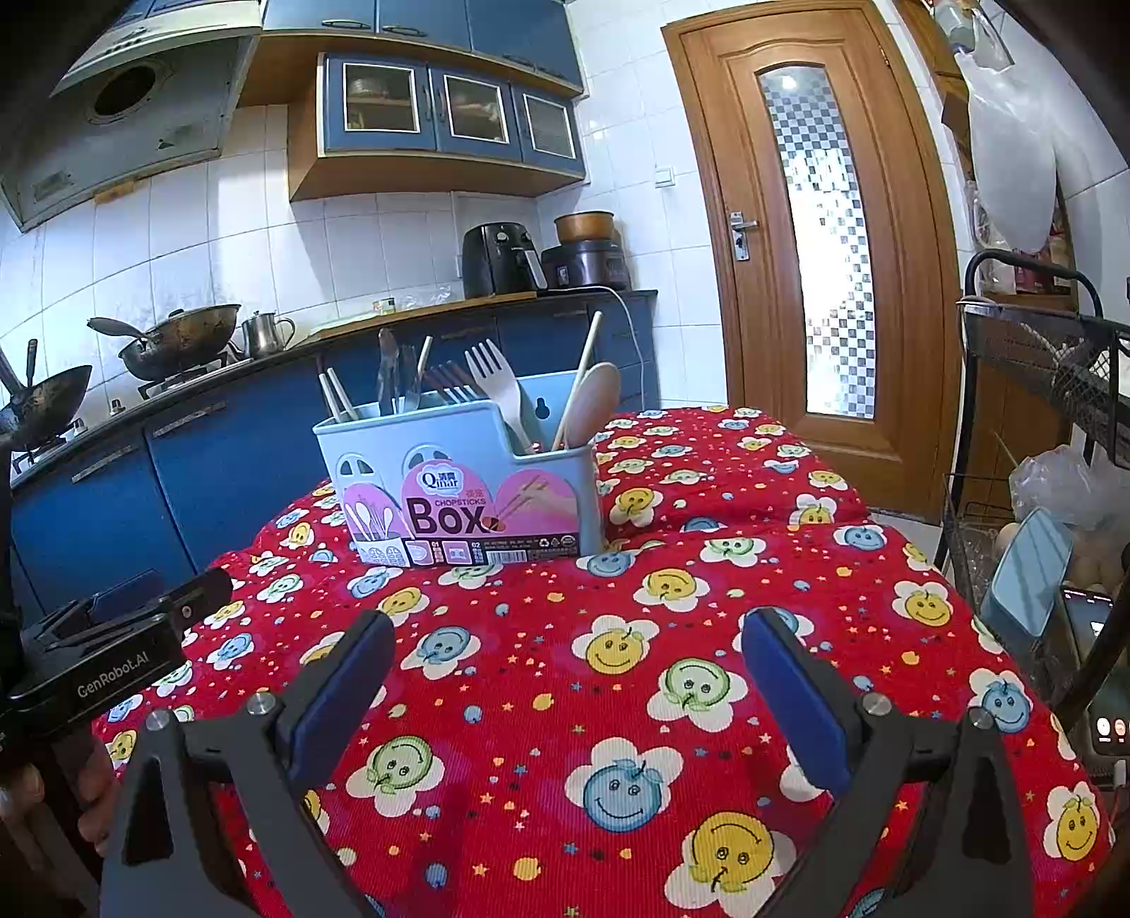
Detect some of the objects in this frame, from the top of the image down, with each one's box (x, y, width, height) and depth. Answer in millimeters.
black air fryer: [462, 223, 85, 76]; 1213 mm
black rice cooker: [541, 239, 90, 52]; 1397 mm
metal kettle: [239, 311, 58, 48]; 911 mm
silver fork: [465, 339, 68, 116]; 290 mm
wooden spoon: [562, 362, 59, 86]; 219 mm
light blue chopsticks box: [313, 372, 291, 194]; 260 mm

